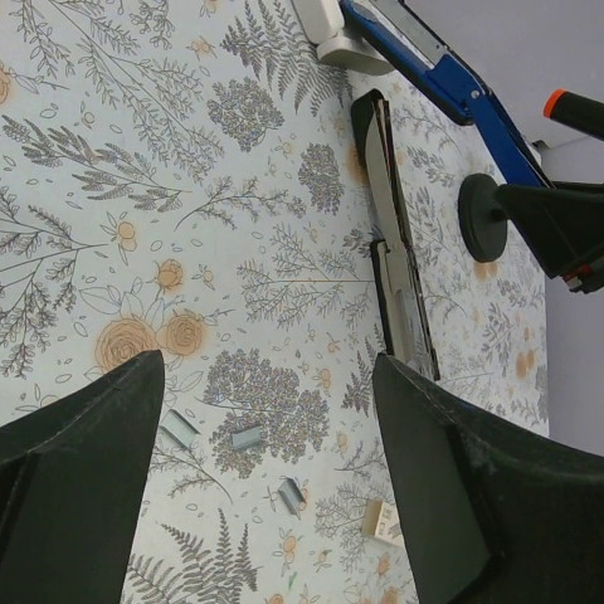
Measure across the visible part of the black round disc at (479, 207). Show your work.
Physical size ~ 11.3 cm
Edges: (471, 174), (492, 261)
Size in pixels = sqrt((492 - 471)**2 + (261 - 174)**2) = 89 px
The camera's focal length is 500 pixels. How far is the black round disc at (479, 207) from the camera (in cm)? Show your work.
Depth = focal length * physical size / size in pixels = 500 * 11.3 / 89 = 63.5 cm
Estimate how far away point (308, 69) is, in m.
0.422
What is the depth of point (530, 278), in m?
0.756
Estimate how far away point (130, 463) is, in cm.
11.6
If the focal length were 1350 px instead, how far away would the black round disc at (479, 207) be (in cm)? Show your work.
Depth = focal length * physical size / size in pixels = 1350 * 11.3 / 89 = 171.4 cm
